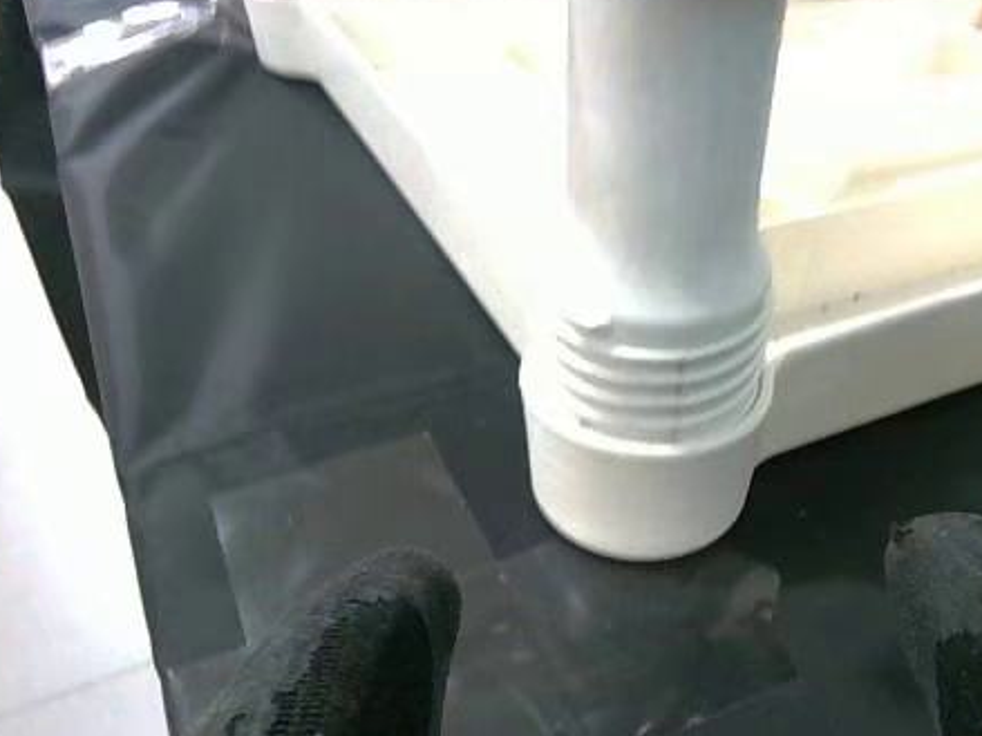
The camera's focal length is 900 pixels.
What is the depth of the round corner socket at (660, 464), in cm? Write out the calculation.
Actual span ≈ 4.8 cm
Opposite edges: (531, 462), (755, 466)
Span in pixels = √((755 - 531)² + (466 - 462)²) = 224 px
Distance = focal length × actual span / span in pixels = 900 × 4.8 / 224 = 19.3 cm
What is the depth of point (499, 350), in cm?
25.4
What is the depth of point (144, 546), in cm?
20.1
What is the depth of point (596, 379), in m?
0.17
